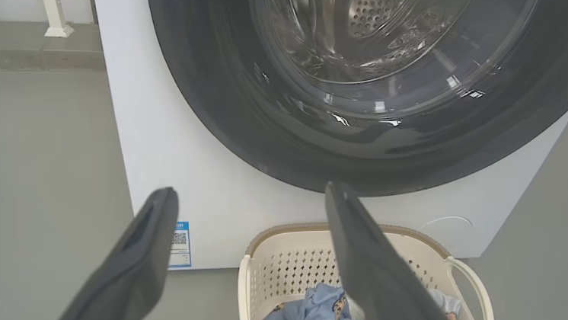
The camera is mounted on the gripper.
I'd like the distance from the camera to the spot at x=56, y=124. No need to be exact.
The depth is 844 mm.
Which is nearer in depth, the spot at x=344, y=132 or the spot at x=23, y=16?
The spot at x=344, y=132 is the nearer one.
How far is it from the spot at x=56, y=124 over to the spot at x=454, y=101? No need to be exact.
Best guess: 834 mm.
